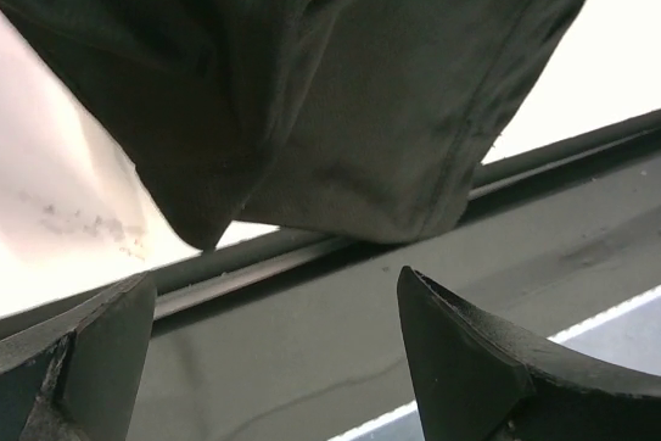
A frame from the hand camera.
hand lateral shift for the black fabric seen at x=311, y=79 (millimetres; use signs: + is right) ... 11
sensor-to-black fabric seen at x=311, y=79 distance (millimetres) ... 141
